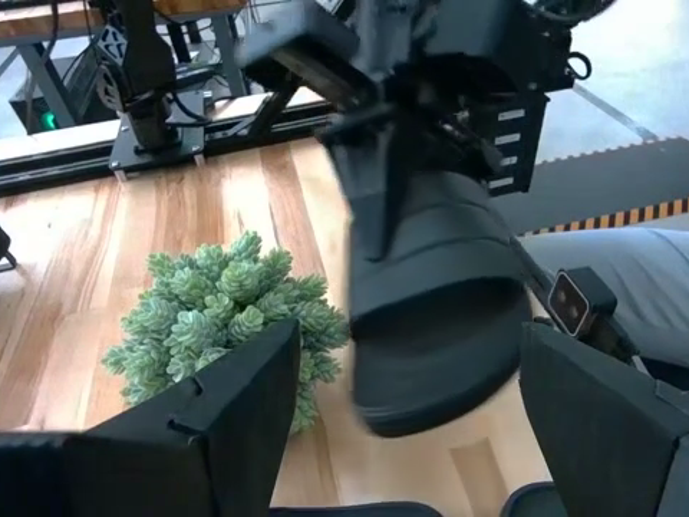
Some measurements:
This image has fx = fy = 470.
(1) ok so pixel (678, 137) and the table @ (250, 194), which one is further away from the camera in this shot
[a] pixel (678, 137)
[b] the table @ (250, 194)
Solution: [a] pixel (678, 137)
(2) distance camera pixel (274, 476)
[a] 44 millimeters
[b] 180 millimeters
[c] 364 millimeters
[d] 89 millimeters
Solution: [d] 89 millimeters
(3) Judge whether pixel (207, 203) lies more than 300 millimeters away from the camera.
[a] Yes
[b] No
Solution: [a] Yes
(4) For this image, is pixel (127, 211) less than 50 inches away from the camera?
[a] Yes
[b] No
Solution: [a] Yes
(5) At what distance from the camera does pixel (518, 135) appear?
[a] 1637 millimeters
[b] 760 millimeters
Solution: [b] 760 millimeters
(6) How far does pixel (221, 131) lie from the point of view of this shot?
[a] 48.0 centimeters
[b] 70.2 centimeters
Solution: [b] 70.2 centimeters
